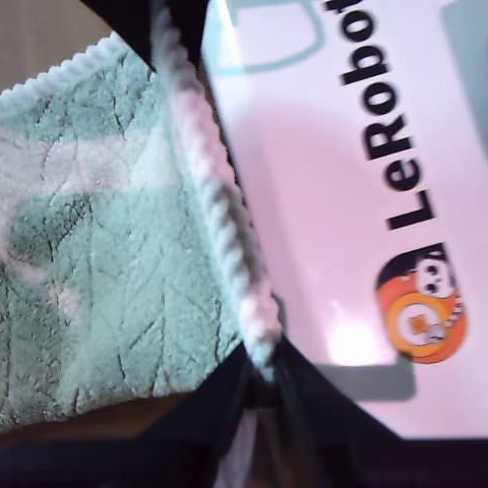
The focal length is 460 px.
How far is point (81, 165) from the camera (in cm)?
20.1
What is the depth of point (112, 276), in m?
0.196
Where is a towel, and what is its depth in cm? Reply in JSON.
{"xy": [71, 297], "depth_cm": 19.8}
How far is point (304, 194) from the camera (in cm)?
20.7
